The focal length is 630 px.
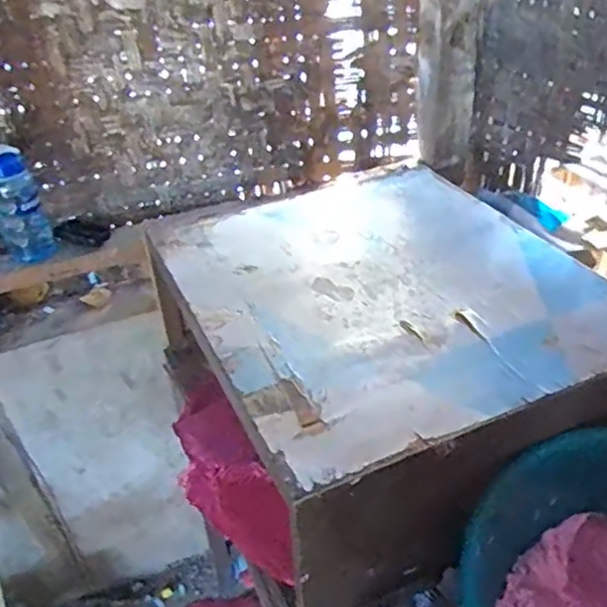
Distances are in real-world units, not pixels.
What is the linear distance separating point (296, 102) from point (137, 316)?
54.0 centimetres

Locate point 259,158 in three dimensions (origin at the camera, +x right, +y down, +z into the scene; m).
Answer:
(-0.091, -0.300, 1.308)

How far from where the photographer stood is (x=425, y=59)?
1284 millimetres

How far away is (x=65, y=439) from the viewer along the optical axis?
1.302 meters

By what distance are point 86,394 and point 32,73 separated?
1.980 feet

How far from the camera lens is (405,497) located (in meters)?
0.672

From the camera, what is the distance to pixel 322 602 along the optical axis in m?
0.674

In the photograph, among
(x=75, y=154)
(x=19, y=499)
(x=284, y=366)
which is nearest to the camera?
(x=284, y=366)

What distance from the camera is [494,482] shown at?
71.1 centimetres

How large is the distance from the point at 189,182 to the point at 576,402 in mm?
886

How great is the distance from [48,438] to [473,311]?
92.8cm

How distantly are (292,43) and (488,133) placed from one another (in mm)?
444

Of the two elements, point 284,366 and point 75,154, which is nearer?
point 284,366

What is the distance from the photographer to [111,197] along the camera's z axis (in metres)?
1.256

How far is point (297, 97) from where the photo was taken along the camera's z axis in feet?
4.256

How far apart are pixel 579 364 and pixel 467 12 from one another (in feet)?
2.659

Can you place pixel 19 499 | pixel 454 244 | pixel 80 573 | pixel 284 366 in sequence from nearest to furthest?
pixel 284 366
pixel 454 244
pixel 19 499
pixel 80 573

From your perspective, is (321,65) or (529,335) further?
(321,65)

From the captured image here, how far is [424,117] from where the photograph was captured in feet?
4.452

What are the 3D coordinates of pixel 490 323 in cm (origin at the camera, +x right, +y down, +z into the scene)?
(23.1, 2.5, 76.5)

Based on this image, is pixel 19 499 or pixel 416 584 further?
pixel 19 499

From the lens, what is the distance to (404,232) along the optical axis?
980mm

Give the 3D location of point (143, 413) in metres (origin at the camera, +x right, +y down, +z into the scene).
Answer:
(-0.345, 0.236, 1.352)
